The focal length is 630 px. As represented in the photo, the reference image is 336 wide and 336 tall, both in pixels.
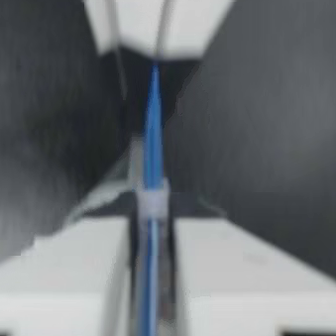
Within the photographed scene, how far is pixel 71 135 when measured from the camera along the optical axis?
1.091 ft

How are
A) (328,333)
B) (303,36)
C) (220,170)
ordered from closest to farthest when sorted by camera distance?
1. (328,333)
2. (220,170)
3. (303,36)

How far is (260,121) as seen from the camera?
1.202ft

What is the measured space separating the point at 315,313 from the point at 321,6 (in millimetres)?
371

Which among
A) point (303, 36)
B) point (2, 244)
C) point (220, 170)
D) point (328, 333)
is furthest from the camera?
point (303, 36)

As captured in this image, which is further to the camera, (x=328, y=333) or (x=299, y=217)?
(x=299, y=217)

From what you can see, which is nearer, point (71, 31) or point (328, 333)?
point (328, 333)

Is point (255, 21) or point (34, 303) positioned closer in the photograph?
point (34, 303)

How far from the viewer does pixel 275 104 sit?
1.223ft

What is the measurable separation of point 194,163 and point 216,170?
1.3 centimetres

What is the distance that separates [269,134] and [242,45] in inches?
2.31

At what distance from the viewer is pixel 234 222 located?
34.1cm

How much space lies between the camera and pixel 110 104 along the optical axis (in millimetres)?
344

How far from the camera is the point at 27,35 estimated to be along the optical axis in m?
0.35

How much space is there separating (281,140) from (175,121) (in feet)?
0.20

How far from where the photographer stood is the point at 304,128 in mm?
372

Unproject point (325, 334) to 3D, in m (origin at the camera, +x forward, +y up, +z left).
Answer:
(0.062, -0.016, -0.015)

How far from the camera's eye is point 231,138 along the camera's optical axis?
14.10 inches

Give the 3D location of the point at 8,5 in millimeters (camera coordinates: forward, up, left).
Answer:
(351, 91, 89)

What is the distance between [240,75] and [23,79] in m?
0.13

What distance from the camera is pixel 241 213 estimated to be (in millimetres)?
344

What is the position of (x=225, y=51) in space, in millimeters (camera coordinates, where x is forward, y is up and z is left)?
(378, 69, -34)

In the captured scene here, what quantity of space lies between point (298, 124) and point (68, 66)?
13.7 centimetres
